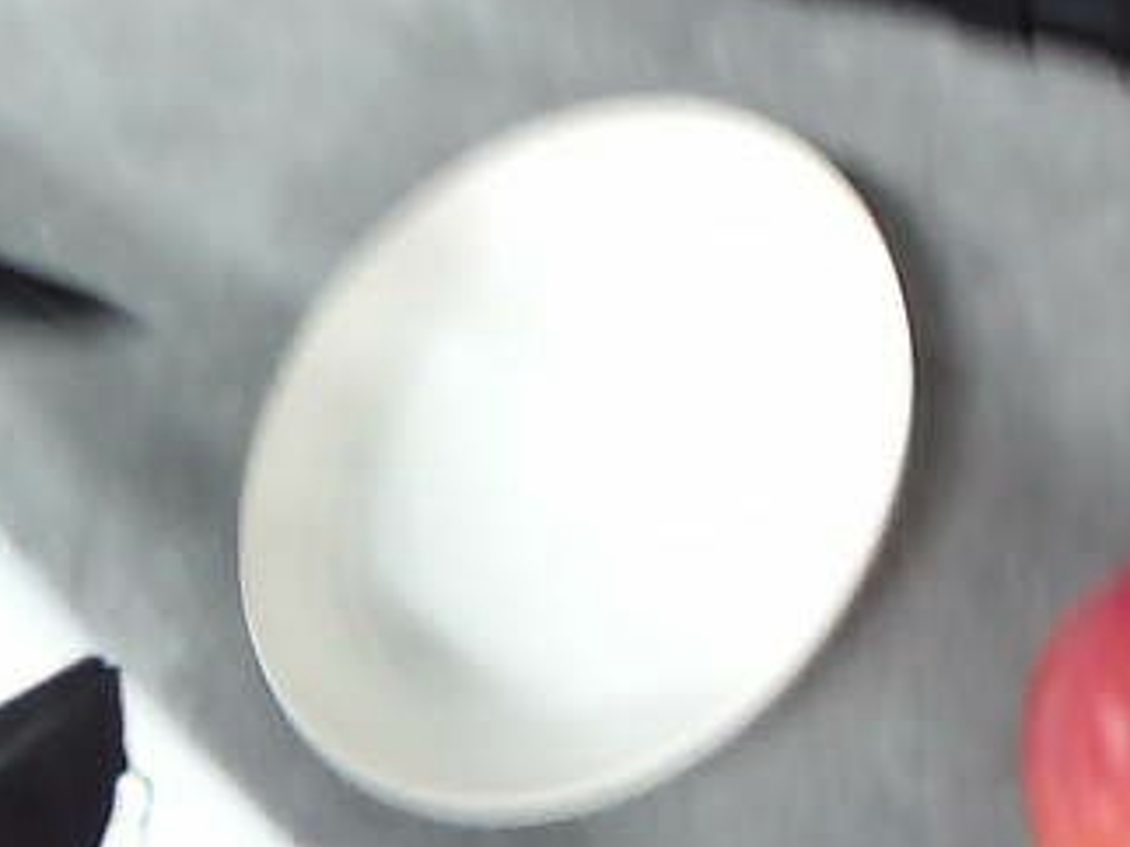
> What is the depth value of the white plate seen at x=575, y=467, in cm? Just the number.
43.3
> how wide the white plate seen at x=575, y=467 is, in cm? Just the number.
19.9
